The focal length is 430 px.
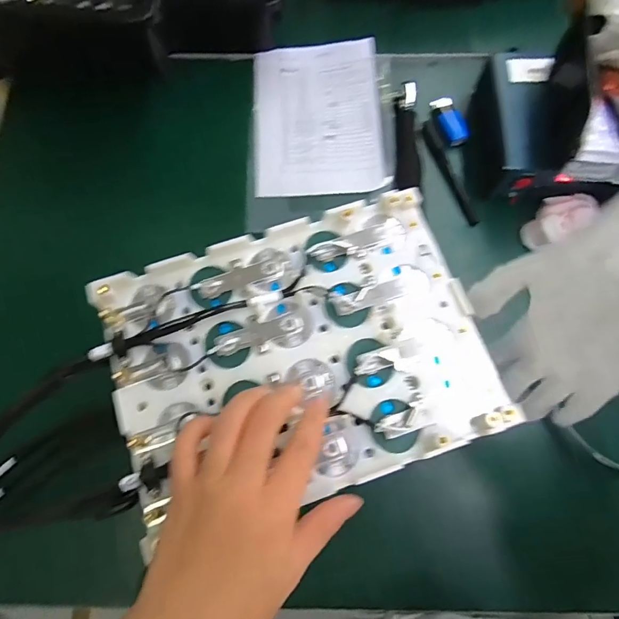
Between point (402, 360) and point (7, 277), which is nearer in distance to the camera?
point (402, 360)

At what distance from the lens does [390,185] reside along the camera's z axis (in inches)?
18.90

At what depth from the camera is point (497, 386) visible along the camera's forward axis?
27.8 centimetres

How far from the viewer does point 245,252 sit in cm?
30.2

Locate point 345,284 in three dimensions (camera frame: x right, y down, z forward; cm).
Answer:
(2.6, -1.8, 30.0)

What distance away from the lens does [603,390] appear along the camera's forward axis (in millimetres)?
278

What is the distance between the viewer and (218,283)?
0.298 m

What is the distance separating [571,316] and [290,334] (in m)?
0.176

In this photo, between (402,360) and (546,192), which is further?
(546,192)

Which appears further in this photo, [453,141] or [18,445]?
[453,141]

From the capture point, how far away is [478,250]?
0.477 metres

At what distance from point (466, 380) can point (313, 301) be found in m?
0.115

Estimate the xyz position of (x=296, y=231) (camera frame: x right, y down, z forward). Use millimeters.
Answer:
(-9, -56, 308)

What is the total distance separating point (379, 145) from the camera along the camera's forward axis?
49.8 centimetres

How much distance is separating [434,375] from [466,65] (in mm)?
429

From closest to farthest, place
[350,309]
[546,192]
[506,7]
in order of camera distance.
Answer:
[350,309], [546,192], [506,7]

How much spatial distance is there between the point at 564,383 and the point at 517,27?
0.590m

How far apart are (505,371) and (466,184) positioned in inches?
10.19

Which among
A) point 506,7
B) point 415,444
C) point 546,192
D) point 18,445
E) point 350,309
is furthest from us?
point 506,7

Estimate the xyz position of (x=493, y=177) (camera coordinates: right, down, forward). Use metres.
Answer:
(0.208, -0.150, 0.484)

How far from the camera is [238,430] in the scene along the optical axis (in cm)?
21.7

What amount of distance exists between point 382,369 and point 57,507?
0.380 m

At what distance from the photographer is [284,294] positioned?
0.957ft
